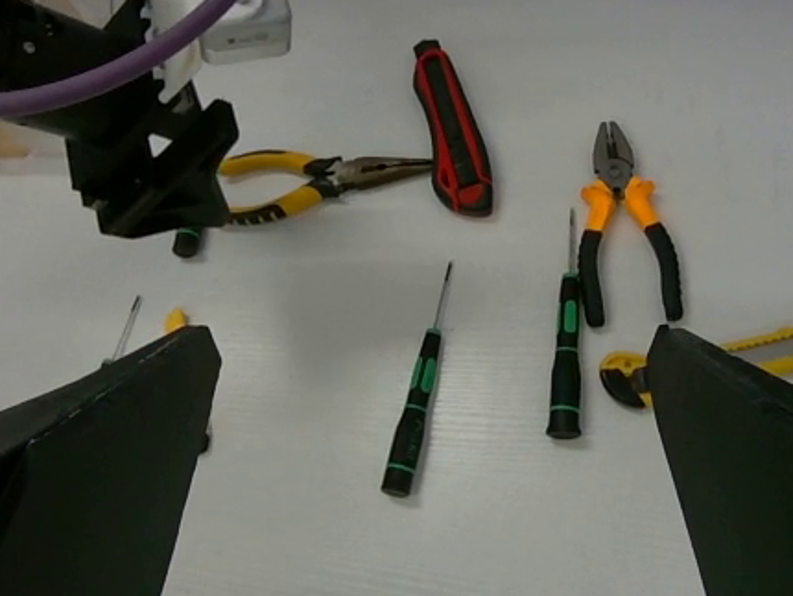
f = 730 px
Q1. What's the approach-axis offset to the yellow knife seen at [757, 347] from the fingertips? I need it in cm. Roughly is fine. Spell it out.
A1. thirteen centimetres

